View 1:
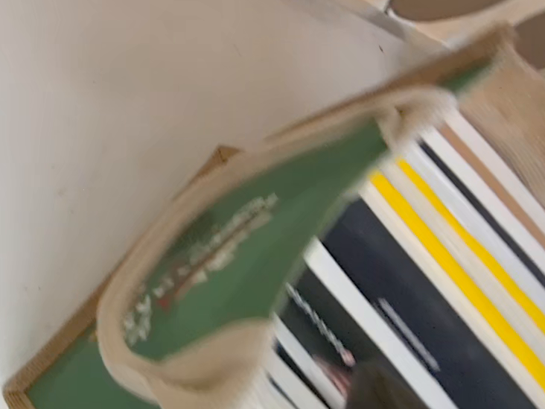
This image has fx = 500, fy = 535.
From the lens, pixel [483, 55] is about 26.2 centimetres away.
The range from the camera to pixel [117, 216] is 38.9 centimetres.
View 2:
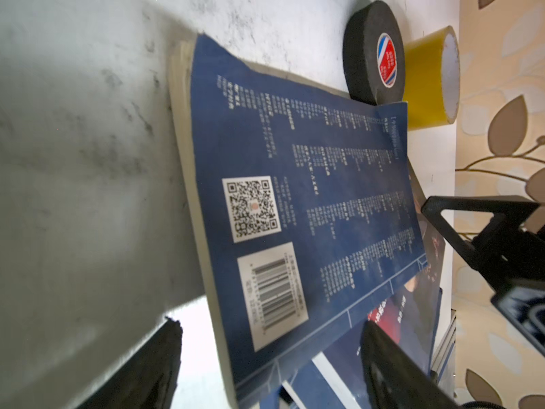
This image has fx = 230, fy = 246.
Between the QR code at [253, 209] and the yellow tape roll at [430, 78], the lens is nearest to the QR code.
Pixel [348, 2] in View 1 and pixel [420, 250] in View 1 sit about 37.5 centimetres from each other.
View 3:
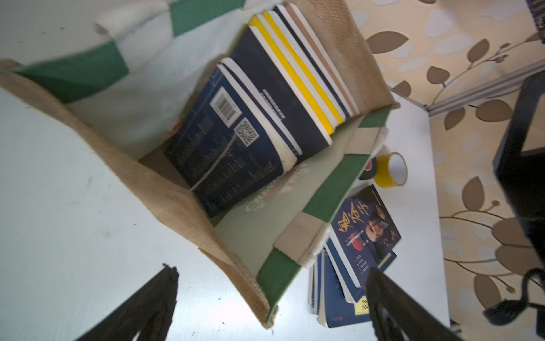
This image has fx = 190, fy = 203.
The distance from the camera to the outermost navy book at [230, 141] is 23.2 centimetres.
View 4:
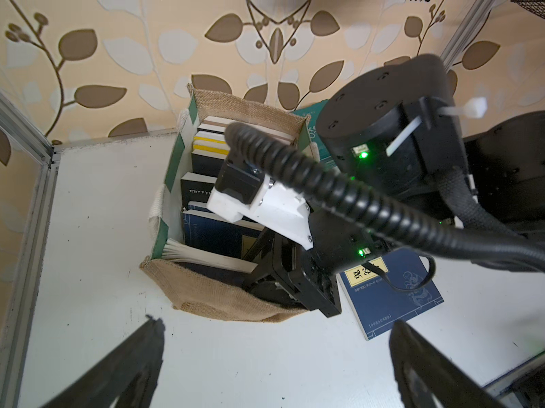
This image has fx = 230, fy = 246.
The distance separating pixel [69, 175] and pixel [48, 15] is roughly 28.5 centimetres.
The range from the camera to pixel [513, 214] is 12.5 centimetres.
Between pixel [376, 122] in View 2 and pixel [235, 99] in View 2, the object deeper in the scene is pixel [376, 122] in View 2.
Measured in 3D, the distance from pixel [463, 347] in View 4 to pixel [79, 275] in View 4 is 71.8 centimetres.
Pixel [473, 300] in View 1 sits 28.3 centimetres from the camera.
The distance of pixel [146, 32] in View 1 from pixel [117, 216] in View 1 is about 15.7 centimetres.
